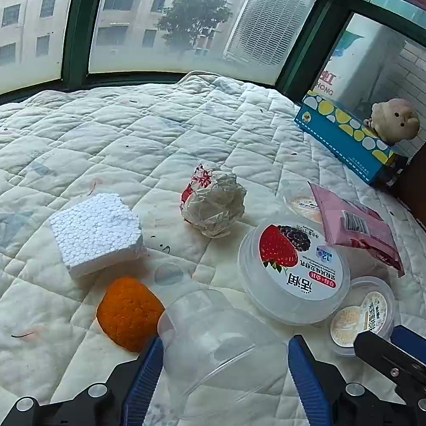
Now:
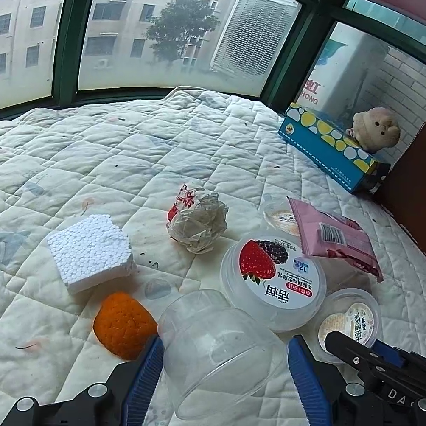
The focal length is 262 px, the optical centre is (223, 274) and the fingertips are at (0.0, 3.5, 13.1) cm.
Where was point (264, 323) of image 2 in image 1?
[284, 315]
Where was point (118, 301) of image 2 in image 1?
[124, 286]
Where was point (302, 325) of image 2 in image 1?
[324, 319]
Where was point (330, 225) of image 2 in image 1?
[353, 213]
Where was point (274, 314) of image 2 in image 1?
[296, 305]
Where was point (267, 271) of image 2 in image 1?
[289, 259]
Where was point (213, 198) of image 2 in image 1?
[231, 179]
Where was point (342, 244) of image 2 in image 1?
[366, 234]
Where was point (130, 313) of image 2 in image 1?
[138, 300]
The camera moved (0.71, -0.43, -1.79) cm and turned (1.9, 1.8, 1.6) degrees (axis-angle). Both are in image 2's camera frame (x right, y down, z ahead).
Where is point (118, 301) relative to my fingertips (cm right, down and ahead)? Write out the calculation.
In image 1: (124, 286)
Lens distortion: small
Corrected for the turn = (124, 286) rotated by (-1.9, -1.8, -1.6) degrees = (115, 298)
Shift in x = 115 - 118 = -3 px, too small to triangulate
Estimated depth ≈ 17.1 cm
Right of the camera ≈ -7.3 cm
Down from the camera ≈ 1.9 cm
From the fingertips = (right, down, depth) - fingertips = (-7.3, 1.9, 17.1) - (0.0, 3.5, 13.1) = (-7.3, -1.6, 4.0) cm
Is that point where the fingertips would close? no
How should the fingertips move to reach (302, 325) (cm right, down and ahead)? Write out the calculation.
In image 1: (324, 319)
Lens distortion: too large to triangulate
Estimated depth ≈ 20.9 cm
Right of the camera ≈ 6.6 cm
Down from the camera ≈ 4.3 cm
From the fingertips = (right, down, depth) - fingertips = (6.6, 4.3, 20.9) - (0.0, 3.5, 13.1) = (6.6, 0.8, 7.8) cm
Is that point where the fingertips would close? no
